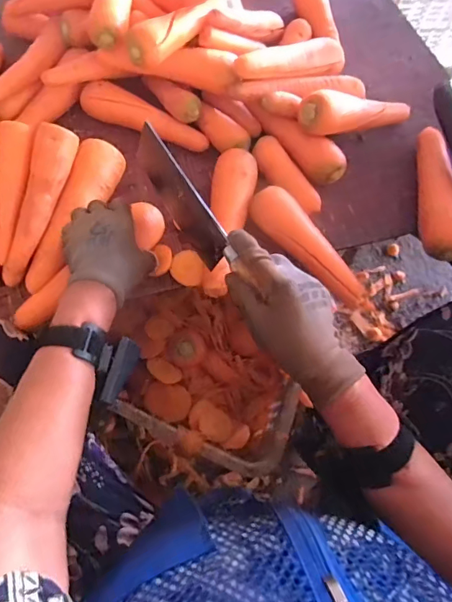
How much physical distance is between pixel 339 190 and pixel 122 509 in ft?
1.583

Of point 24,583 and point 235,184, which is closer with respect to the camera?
point 24,583

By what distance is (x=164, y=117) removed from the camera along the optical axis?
0.601 m

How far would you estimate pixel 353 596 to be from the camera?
0.305 meters

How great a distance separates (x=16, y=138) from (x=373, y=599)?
0.564m

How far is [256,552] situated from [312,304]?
19.8 cm

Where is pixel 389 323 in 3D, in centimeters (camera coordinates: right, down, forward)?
(32.3, 3.7, 92.8)

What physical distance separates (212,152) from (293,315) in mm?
338

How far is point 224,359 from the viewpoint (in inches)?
26.91

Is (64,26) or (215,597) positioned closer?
(215,597)

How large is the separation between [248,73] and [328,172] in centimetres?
17.6

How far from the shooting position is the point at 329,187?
629mm

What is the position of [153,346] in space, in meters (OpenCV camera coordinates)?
(-0.116, 0.067, 0.686)

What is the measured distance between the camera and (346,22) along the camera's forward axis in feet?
2.449

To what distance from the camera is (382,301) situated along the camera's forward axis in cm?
94.7

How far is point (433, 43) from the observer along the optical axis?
1.101 m

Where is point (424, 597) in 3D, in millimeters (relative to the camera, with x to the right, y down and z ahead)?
(121, 181, 314)

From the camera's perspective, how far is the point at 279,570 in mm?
322

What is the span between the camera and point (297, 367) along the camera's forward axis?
42.0 cm

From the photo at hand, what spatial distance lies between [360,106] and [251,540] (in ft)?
1.752

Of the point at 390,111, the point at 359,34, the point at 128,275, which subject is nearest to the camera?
the point at 128,275

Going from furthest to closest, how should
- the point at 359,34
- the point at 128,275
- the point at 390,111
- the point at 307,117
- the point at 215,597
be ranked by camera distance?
1. the point at 359,34
2. the point at 390,111
3. the point at 307,117
4. the point at 128,275
5. the point at 215,597

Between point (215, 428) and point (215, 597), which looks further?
point (215, 428)
